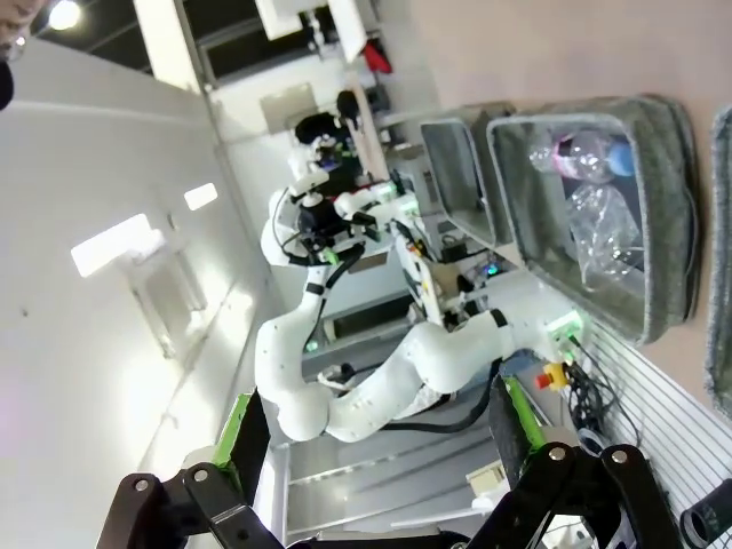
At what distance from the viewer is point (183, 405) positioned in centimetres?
254.9

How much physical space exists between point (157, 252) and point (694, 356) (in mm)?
3273

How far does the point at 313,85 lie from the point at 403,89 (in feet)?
5.619

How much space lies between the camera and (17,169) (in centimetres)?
157.6

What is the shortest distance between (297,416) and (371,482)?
2.876 m

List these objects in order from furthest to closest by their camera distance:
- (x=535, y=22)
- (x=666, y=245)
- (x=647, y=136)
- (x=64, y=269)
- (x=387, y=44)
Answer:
(x=387, y=44)
(x=64, y=269)
(x=535, y=22)
(x=666, y=245)
(x=647, y=136)

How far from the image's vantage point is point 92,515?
1.393 metres

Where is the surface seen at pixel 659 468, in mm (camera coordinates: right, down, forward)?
(596, 370, 635)

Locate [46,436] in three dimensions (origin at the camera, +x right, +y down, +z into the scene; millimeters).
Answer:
(-1360, 650, 1340)

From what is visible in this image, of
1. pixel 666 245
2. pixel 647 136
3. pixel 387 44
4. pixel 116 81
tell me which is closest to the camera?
pixel 647 136

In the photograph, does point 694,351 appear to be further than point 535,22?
No

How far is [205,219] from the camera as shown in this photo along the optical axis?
4.194 metres

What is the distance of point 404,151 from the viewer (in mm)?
2369

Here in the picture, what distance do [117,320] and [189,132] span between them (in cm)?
307.2

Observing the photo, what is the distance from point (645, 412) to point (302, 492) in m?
3.322

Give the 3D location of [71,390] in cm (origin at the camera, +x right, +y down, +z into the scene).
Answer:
(-139.5, 50.6, 161.6)

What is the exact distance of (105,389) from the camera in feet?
6.141

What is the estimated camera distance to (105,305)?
212.9 centimetres

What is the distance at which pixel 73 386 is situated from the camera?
164.6 cm

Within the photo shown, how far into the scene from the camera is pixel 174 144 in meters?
3.888

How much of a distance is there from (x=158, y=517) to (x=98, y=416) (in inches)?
85.63

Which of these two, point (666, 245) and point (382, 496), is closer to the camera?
point (666, 245)

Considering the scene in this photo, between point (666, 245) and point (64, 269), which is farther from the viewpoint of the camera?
point (64, 269)
